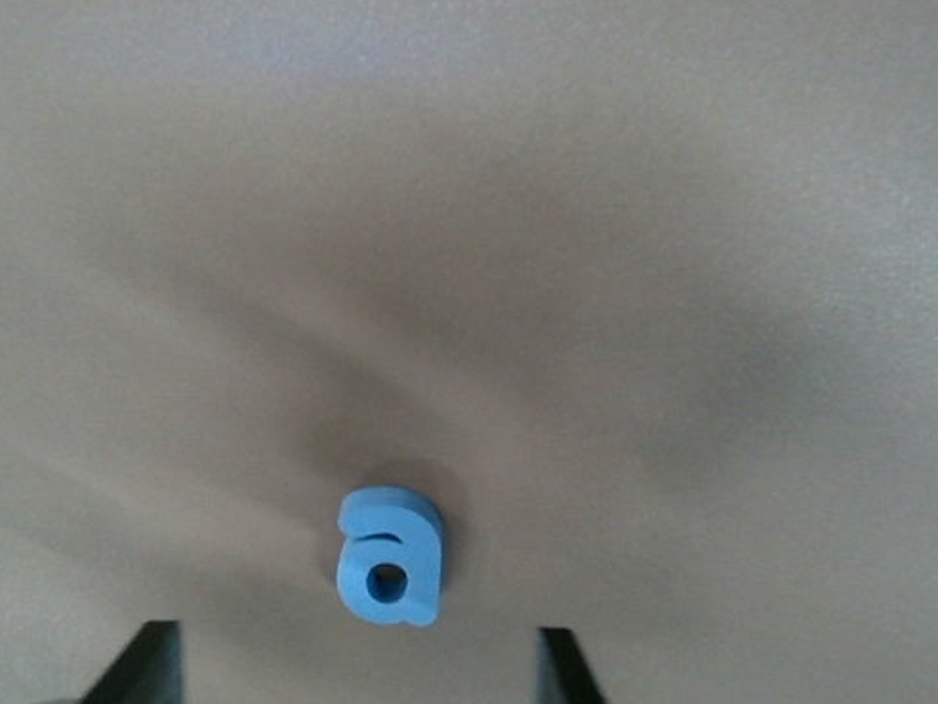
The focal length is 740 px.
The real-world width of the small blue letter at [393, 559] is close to 2.3 centimeters.
